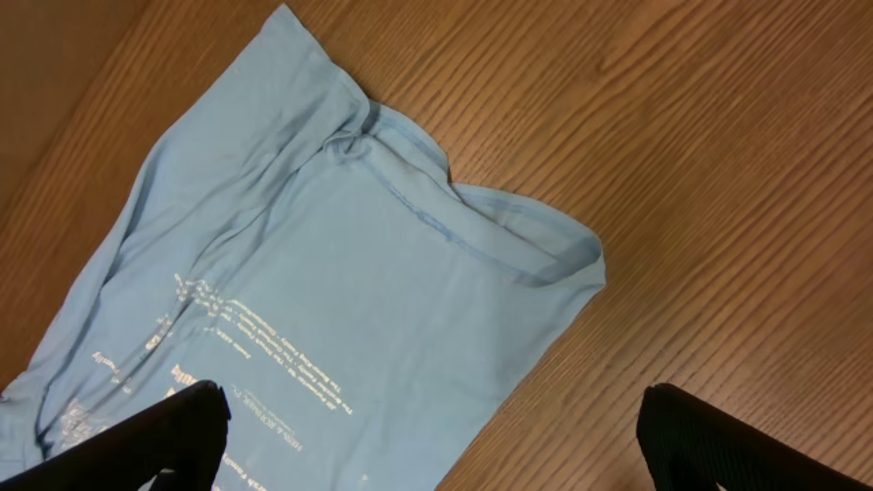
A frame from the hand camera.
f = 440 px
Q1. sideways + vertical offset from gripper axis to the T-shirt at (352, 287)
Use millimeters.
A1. Left 74 mm / down 131 mm.

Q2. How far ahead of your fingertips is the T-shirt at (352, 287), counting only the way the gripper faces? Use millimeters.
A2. 277 mm.

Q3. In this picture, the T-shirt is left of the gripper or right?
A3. Left.

